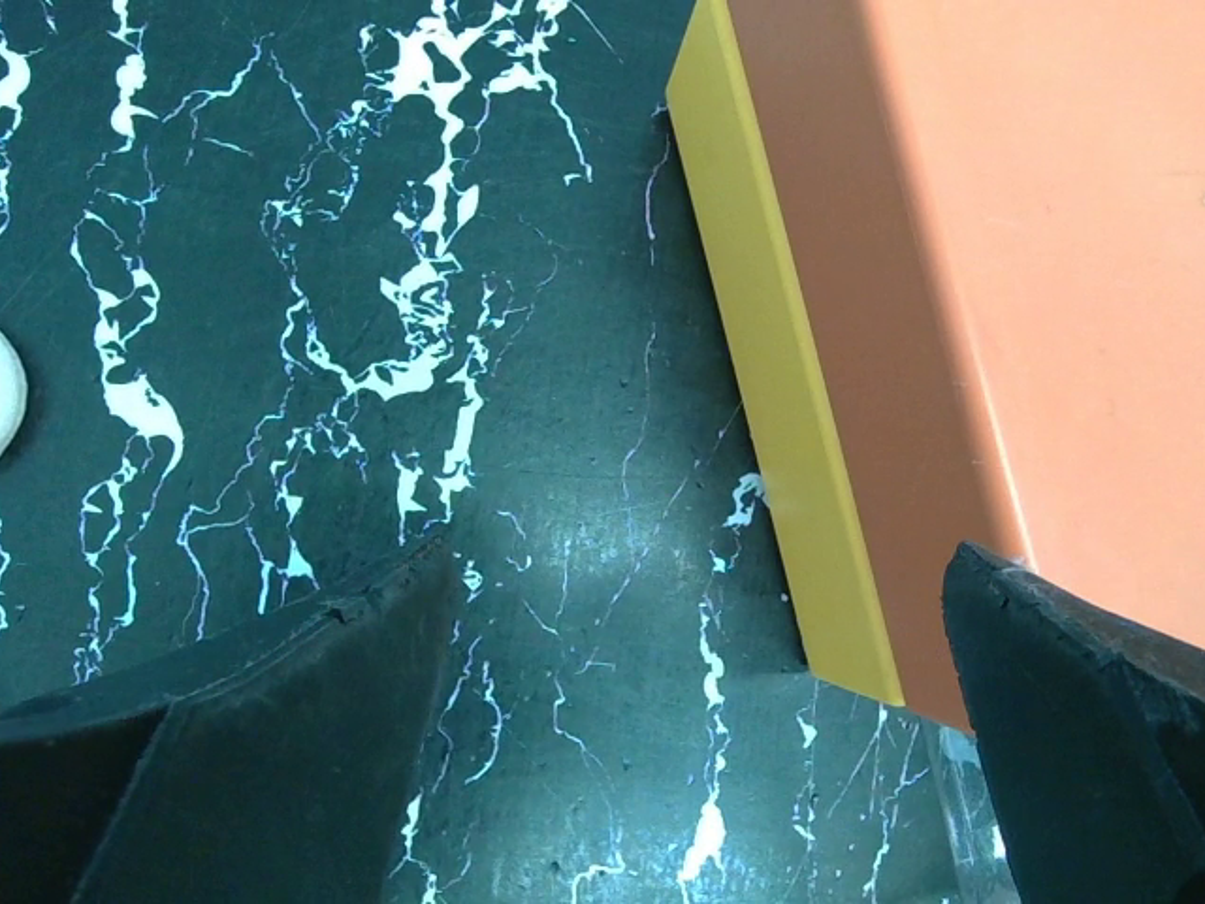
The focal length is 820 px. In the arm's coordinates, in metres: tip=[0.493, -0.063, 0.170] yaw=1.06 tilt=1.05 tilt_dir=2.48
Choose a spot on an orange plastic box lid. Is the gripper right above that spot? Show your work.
Orange plastic box lid: at (1166, 353)
Spot straight below the gripper: (595, 572)
Offset right in the image ≈ 0.112 m
Offset up in the image ≈ 0.048 m
Image right, in the arm's axes = (cos(yaw), sin(yaw)) = (cos(1.06), sin(1.06)) = (0.489, 0.872)
Image up, in the arm's axes = (-sin(yaw), cos(yaw)) = (-0.872, 0.489)
Move = offset right × image right + offset up × image up = 0.112 × (0.489, 0.872) + 0.048 × (-0.872, 0.489) = (0.013, 0.121) m
New position = tip + move = (0.493, -0.063) + (0.013, 0.121) = (0.506, 0.058) m
Length of the move = √(0.013² + 0.121²) = 0.122 m
Lined up (within 0.02 m)? 0.122 ≥ 0.02, so no
